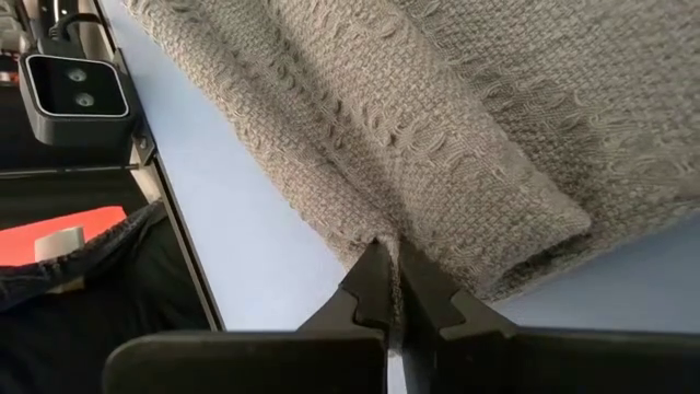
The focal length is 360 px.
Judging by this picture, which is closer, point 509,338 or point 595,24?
point 509,338

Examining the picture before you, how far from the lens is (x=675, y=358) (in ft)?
0.113

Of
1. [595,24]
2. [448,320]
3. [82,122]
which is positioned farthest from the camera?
[82,122]

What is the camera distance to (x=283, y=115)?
0.132 m

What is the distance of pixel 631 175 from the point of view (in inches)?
3.44

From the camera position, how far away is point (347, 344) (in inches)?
1.37

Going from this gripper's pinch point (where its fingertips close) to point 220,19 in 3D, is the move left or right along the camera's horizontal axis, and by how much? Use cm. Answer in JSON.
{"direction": "left", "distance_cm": 6.3}

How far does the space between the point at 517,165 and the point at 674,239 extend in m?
0.042

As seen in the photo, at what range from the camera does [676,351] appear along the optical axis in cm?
3.5

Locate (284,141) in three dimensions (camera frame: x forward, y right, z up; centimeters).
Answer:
(12.5, -2.3, 2.0)

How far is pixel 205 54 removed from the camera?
0.437 ft

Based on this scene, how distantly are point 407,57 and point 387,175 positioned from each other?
3.6 centimetres

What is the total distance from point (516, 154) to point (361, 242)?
2.02 inches

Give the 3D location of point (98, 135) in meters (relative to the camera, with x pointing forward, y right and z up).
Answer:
(0.244, -0.175, 0.044)

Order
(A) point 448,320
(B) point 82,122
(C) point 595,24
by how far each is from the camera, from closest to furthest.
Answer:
(A) point 448,320
(C) point 595,24
(B) point 82,122

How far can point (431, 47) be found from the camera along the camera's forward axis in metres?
0.106

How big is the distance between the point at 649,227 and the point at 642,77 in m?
0.037

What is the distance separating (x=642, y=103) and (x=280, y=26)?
0.119 m

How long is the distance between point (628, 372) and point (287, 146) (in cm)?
10.9

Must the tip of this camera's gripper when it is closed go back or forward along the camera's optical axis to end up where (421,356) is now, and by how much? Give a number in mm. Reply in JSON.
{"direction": "back", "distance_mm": 38}

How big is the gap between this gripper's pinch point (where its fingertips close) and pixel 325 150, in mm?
45

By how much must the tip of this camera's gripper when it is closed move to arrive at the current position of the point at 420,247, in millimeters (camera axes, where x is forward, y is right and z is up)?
(1, 11, 3)

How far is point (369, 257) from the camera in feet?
0.303

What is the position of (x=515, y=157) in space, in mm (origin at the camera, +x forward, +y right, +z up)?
(96, 45, 11)

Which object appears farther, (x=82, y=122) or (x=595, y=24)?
(x=82, y=122)

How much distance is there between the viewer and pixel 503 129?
0.106 meters

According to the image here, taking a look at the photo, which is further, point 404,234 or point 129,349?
point 404,234
